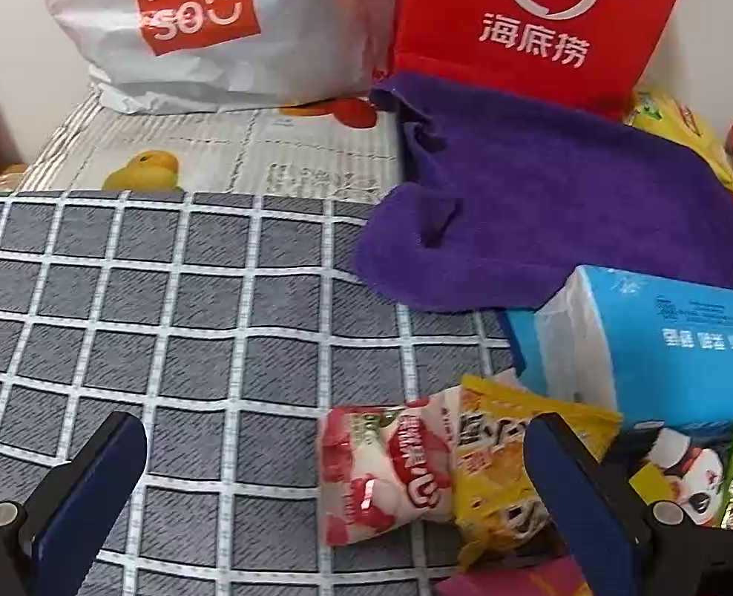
Find the depth of pixel <574, 511>. Write numbers in words.
eight centimetres
How much more remote from the camera is pixel <320, 335> than pixel <179, 509>? Write numbers in words.
six centimetres
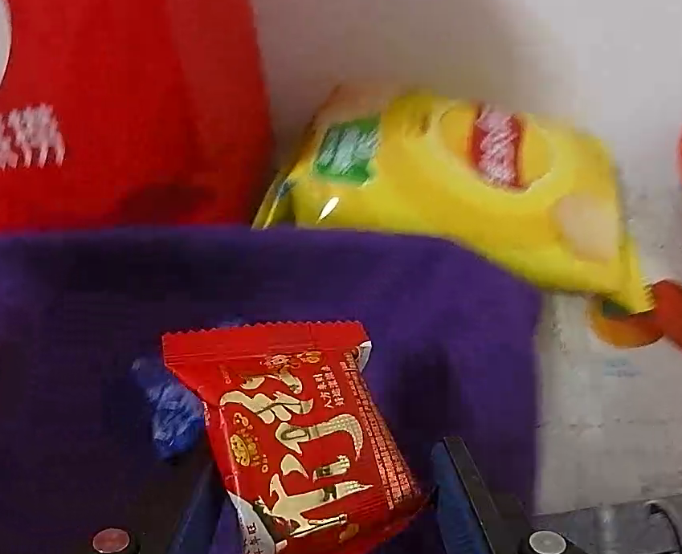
Find the depth of pixel <447, 471>. Write numbers in words.
ten centimetres
How much more remote from the camera is pixel <669, 414> than pixel <202, 484>? Write numbers in words.
nine centimetres
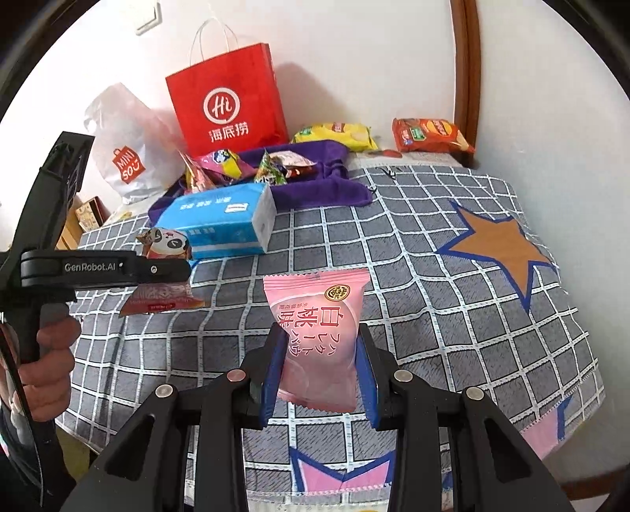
Find the depth of pixel <399, 184>. Write numbers in words.
thirty-six centimetres
How much more remote from the camera is pixel <251, 80> than pixel <185, 204>? Write numbers in words.
seven centimetres
